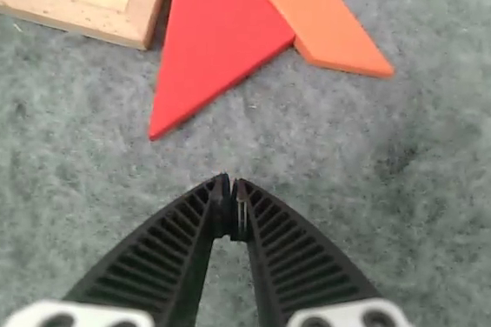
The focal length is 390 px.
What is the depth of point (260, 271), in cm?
9.1
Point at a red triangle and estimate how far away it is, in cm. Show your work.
Position in the image: (225, 30)
Edge pixels: (167, 26), (285, 47)
Span in pixels = √((285 - 167)² + (47 - 26)²) = 120 px
Actual span ≈ 4.6 cm
Distance from the camera = focal length × actual span / span in pixels = 390 × 4.6 / 120 = 14.9 cm
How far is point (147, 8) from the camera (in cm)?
14.6
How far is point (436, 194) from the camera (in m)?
0.16
